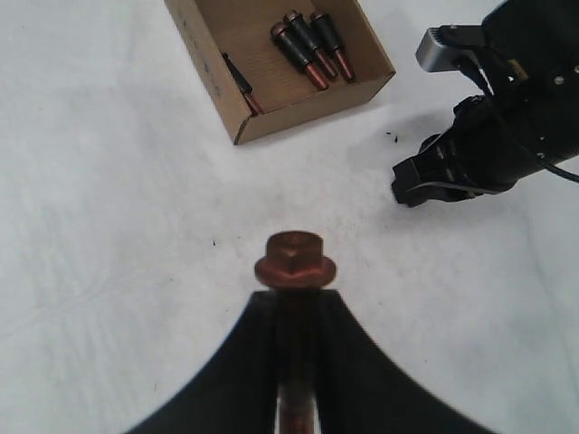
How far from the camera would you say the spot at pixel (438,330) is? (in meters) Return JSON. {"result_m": 0.381}
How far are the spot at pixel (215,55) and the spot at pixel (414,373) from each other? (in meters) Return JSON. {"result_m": 0.296}
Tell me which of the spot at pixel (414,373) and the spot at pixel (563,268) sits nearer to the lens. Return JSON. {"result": "spot at pixel (414,373)"}
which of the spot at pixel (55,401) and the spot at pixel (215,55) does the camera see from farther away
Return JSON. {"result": "spot at pixel (215,55)"}
